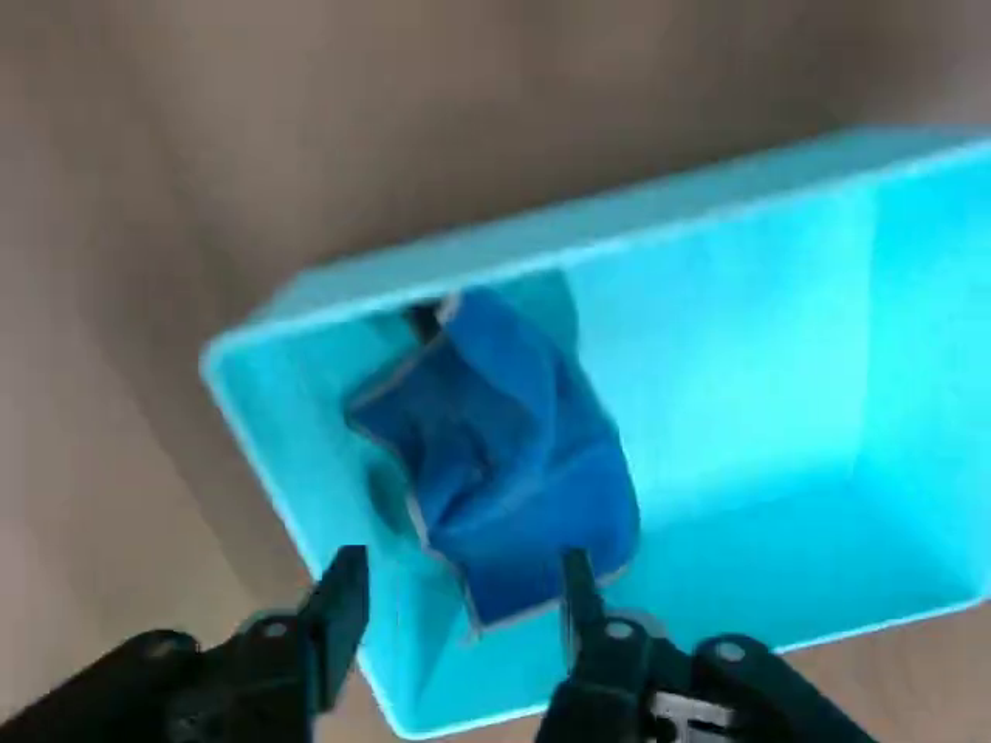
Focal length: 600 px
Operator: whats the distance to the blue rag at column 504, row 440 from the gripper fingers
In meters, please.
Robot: 0.143 m
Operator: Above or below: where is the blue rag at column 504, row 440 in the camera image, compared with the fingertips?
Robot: above
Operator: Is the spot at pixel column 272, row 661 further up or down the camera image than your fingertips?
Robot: down
